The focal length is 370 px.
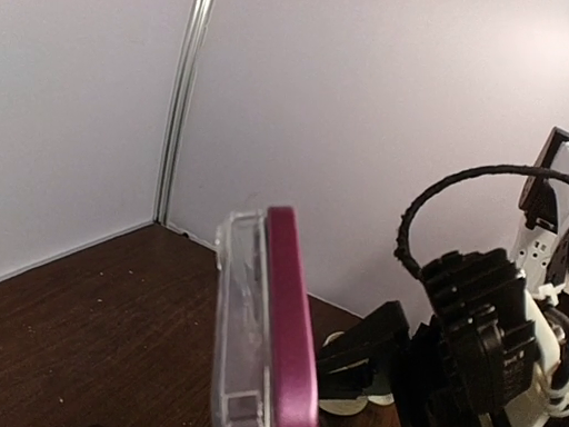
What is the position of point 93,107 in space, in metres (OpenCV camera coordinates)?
(-0.373, -0.215, 0.655)

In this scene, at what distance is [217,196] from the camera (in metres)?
0.90

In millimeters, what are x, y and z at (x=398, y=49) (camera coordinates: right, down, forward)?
(223, -323, 667)

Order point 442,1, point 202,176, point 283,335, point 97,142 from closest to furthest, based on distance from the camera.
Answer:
point 283,335
point 442,1
point 97,142
point 202,176

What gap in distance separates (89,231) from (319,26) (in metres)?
0.66

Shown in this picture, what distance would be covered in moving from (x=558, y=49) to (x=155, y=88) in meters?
0.85

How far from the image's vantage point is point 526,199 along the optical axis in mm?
396

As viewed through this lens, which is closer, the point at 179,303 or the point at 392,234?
the point at 179,303

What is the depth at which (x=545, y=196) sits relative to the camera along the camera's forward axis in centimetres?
37.0

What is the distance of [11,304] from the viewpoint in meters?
0.49

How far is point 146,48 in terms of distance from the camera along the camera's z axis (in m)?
0.72

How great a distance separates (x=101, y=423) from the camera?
359 mm

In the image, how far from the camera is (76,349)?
45.3 cm

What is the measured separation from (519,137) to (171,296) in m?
0.71

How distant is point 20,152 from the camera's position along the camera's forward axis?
0.53m

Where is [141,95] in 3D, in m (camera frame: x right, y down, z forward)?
(-0.316, -0.268, 0.768)

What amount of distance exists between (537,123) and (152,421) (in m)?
0.79

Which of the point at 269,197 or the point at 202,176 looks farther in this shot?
the point at 202,176

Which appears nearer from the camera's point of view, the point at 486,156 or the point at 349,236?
the point at 486,156

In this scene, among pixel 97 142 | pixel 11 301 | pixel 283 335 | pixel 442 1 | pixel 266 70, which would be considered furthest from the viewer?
pixel 266 70

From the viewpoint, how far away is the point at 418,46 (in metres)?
0.65

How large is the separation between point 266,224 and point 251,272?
0.01 metres

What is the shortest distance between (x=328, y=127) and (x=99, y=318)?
22.23 inches
